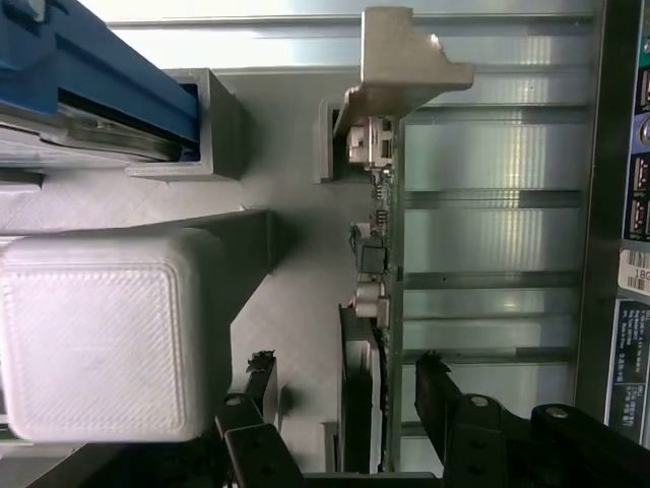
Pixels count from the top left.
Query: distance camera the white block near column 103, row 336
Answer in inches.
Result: roughly 2.0 in
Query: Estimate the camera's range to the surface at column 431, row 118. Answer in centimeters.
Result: roughly 18.8 cm
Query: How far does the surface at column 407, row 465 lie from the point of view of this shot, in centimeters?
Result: roughly 21.2 cm
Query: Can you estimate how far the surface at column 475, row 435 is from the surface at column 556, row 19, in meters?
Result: roughly 0.187 m
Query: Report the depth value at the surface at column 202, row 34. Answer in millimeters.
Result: roughly 184 mm
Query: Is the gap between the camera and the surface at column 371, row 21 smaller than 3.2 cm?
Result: no
